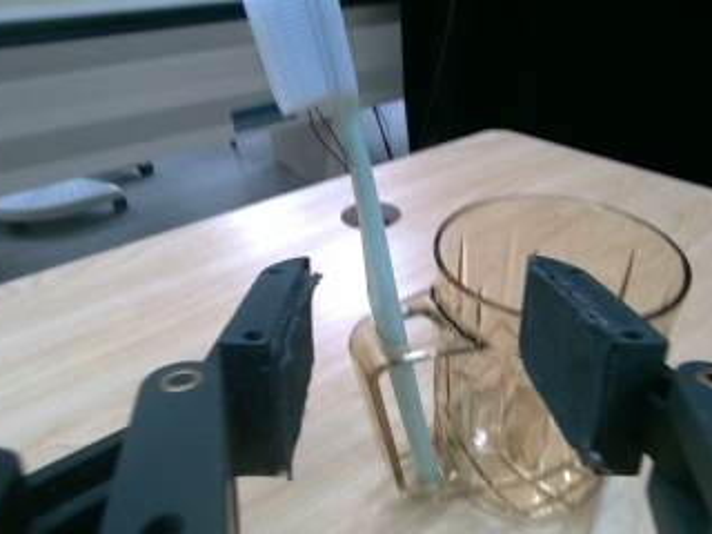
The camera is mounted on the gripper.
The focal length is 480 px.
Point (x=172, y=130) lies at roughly 52.6 in from the camera.
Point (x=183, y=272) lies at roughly 13.5 in from the camera.
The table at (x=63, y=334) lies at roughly 11.4 in from the camera.
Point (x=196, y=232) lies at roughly 15.4 in from the camera.
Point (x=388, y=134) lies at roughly 69.2 in from the camera.
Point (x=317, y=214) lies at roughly 16.1 in from the camera.
